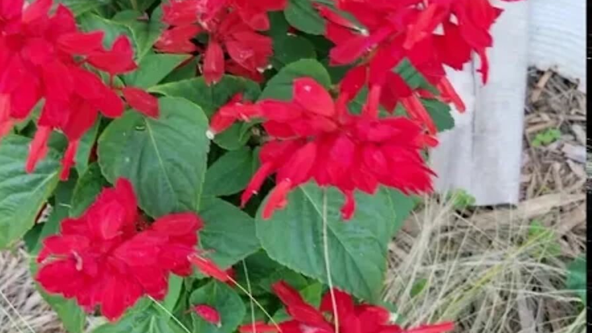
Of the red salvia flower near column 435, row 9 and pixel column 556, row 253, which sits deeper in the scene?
pixel column 556, row 253
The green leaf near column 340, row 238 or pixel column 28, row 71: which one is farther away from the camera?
green leaf near column 340, row 238
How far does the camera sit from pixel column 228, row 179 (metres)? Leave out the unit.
0.752
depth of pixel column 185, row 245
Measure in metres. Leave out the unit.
0.666
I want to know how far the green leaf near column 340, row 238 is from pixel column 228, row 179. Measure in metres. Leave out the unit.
0.069
